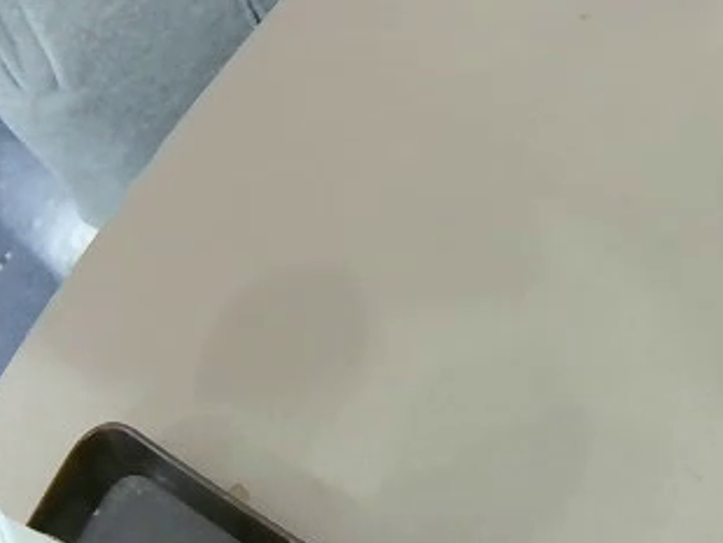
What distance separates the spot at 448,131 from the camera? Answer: 49.4 centimetres
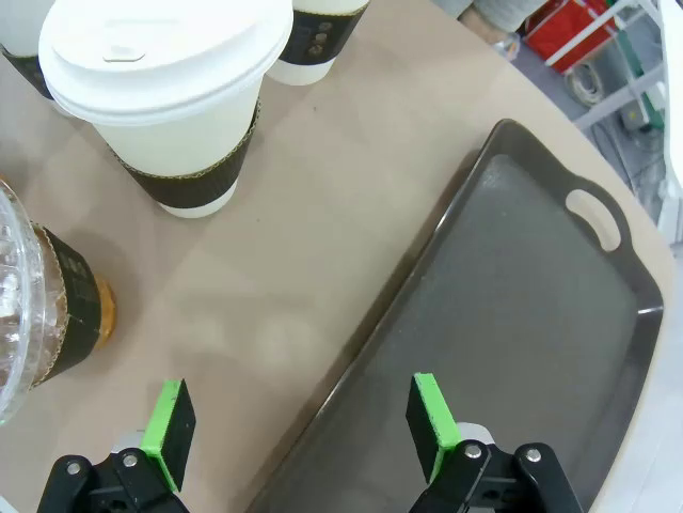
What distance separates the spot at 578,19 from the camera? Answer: 135.3 centimetres
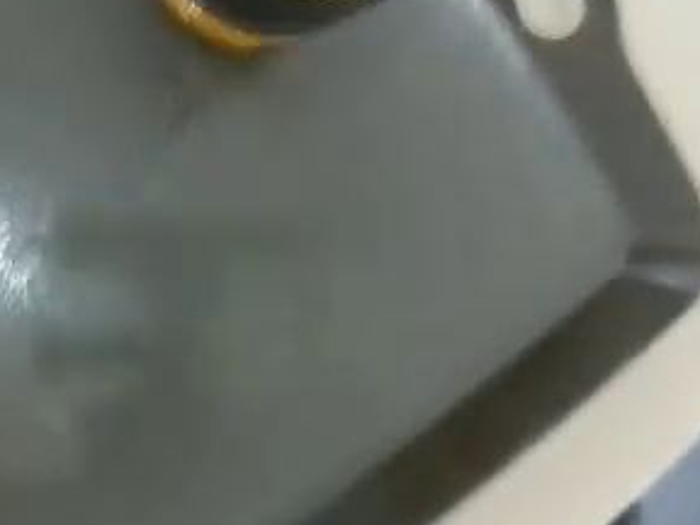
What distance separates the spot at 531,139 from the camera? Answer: 30.6 centimetres
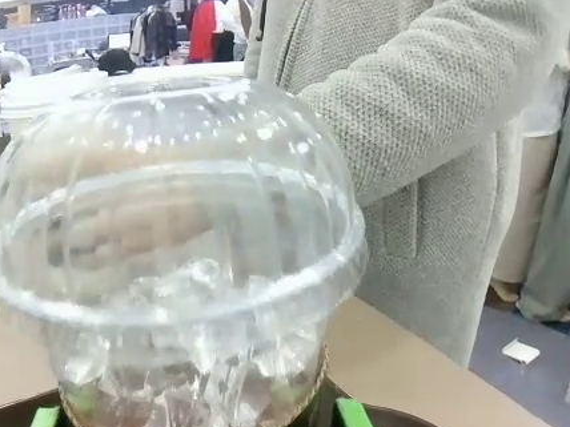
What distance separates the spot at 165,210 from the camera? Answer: 7.6 centimetres
